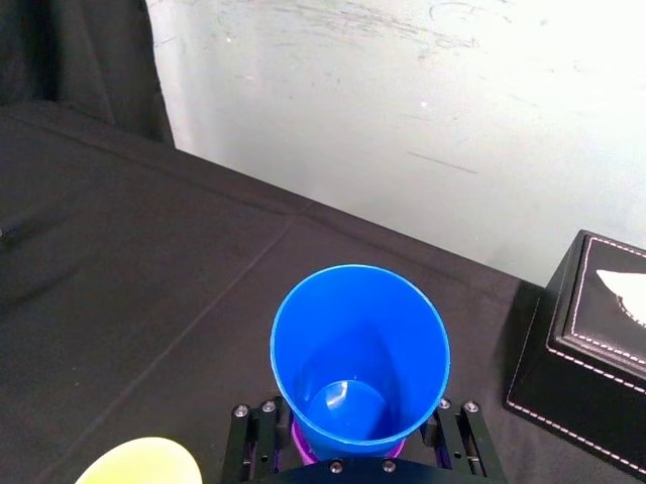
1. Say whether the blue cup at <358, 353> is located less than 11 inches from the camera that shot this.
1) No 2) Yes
2) Yes
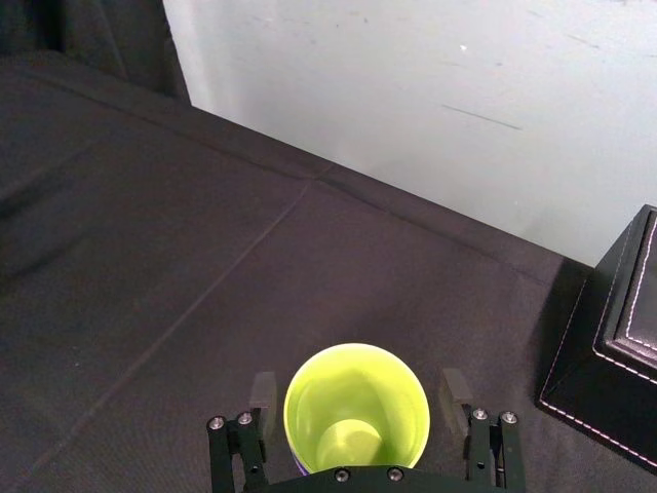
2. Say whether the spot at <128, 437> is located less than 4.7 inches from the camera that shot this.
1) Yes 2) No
2) No
